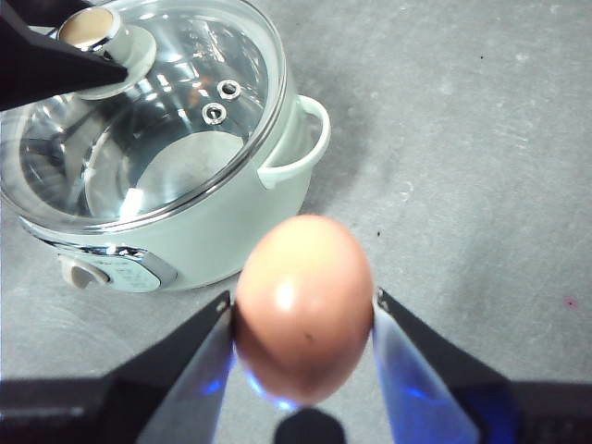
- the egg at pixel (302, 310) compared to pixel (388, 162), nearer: egg at pixel (302, 310)
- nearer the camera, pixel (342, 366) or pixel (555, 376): pixel (342, 366)
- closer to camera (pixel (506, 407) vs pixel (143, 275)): pixel (506, 407)
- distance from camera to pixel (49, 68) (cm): 24
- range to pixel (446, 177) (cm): 40
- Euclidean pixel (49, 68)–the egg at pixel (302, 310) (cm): 22
